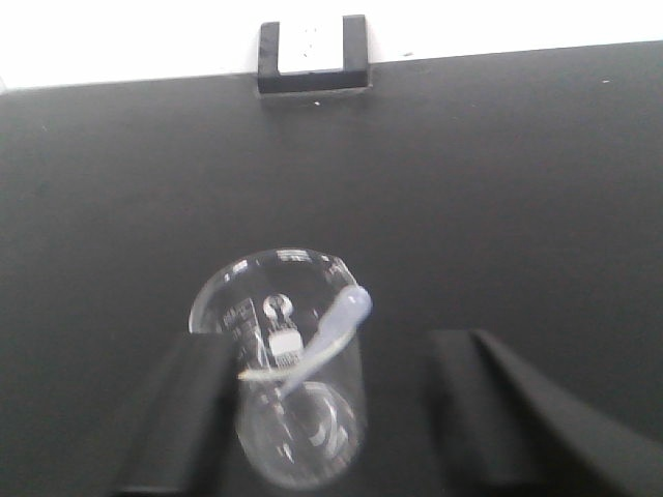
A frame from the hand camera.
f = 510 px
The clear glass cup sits 0.261 m from the camera.
